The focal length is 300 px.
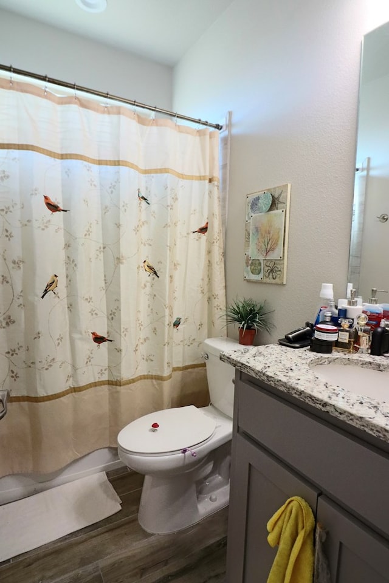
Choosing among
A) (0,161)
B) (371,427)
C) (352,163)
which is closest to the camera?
(371,427)

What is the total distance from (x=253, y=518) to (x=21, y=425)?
1221 mm

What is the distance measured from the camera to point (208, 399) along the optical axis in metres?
1.98

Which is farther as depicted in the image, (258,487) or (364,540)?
(258,487)

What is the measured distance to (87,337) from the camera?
1.59 meters

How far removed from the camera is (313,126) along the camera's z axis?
4.14ft

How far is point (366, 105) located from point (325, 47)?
1.15 ft

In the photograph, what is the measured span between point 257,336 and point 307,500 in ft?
3.11

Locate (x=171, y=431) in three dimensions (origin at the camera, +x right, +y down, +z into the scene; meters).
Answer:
(-0.11, 0.65, 1.38)

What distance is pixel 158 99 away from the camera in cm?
219

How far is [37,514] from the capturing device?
4.83 feet

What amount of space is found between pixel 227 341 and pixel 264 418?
2.80ft

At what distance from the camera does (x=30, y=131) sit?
4.53 feet

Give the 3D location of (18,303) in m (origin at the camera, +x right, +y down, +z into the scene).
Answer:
(-0.85, 0.06, 1.43)

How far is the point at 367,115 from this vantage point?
3.52 feet

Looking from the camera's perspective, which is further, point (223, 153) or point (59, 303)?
point (223, 153)

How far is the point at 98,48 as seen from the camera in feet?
6.35

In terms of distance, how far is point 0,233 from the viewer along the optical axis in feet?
4.54

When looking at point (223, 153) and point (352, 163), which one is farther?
point (223, 153)

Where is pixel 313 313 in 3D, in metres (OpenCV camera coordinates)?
(0.52, 0.09, 1.31)

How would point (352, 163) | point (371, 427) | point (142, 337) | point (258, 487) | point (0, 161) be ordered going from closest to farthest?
point (371, 427) → point (258, 487) → point (352, 163) → point (0, 161) → point (142, 337)

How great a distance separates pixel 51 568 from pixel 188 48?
292 centimetres

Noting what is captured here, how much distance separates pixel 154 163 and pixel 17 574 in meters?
1.96
